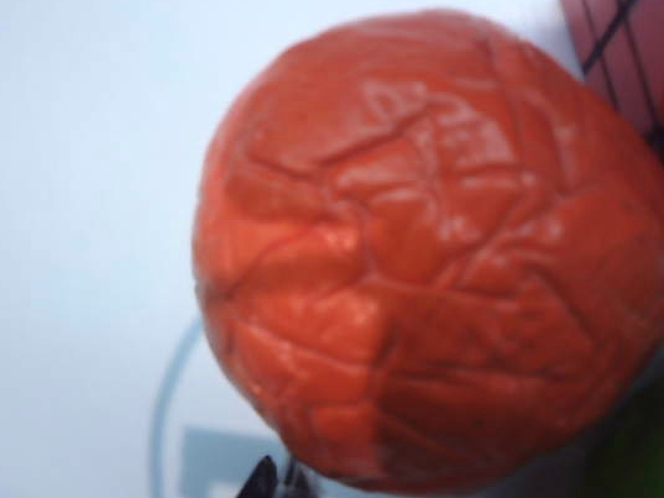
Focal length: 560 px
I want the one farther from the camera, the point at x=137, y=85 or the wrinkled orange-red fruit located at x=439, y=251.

point at x=137, y=85

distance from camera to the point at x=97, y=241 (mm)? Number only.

150

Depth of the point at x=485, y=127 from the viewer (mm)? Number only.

68

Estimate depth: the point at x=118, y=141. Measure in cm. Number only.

14.7

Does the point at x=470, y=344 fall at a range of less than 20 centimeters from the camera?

Yes.

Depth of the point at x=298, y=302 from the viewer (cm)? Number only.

7.1

